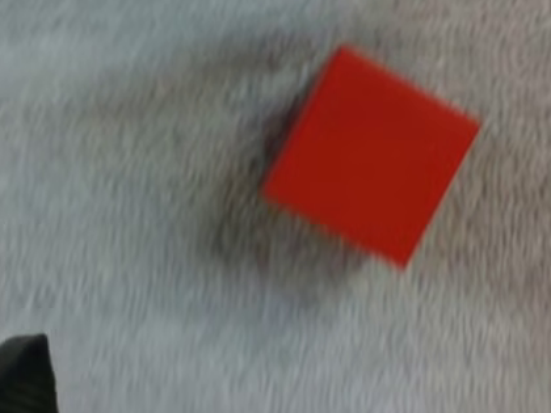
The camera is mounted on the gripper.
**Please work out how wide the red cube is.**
Close to 0.040 m.

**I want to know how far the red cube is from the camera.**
The camera is 0.190 m from the red cube.

